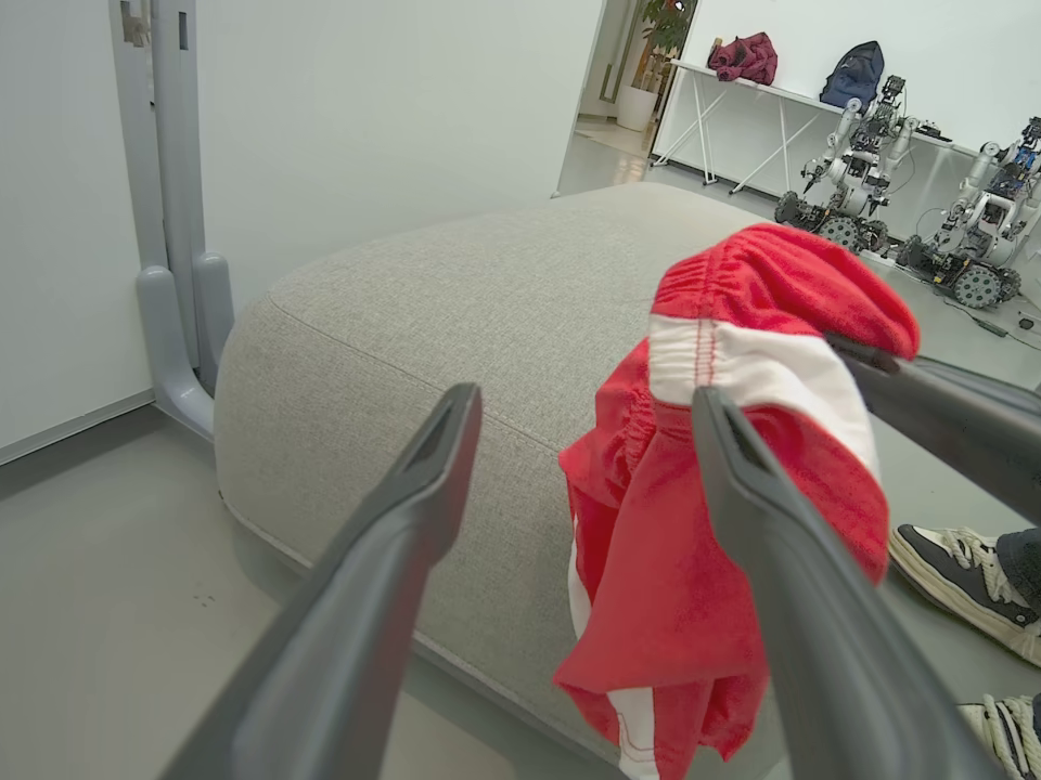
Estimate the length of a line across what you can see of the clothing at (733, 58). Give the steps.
Actual span ≈ 43.5 cm
Edges: (709, 58), (776, 58)
Span in the image = 776 - 709 = 67 px
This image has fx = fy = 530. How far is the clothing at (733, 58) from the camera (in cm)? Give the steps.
Depth = focal length * actual span / span in the image = 530 * 43.5 / 67 = 344.1 cm
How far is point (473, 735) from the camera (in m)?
0.506
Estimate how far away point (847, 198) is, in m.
3.133
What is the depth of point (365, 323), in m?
0.422
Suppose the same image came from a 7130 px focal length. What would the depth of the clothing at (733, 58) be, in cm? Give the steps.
Depth = focal length * actual span / span in the image = 7130 * 43.5 / 67 = 4629.2 cm
